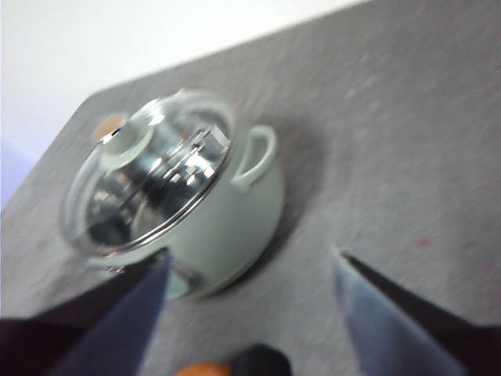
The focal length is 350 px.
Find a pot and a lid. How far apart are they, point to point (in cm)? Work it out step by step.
Pot: at (178, 176), depth ≈ 49.7 cm
Lid: at (155, 160), depth ≈ 47.9 cm
Difference in the image plane ≈ 3.4 cm
Depth difference = 49.7 − 47.9 = 1.8 cm
Total distance = √(difference in the image plane² + depth difference²) = √(3.4² + 1.8²) = 3.8 cm
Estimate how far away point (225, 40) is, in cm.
81.0
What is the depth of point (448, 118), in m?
0.411
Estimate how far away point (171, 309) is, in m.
0.434
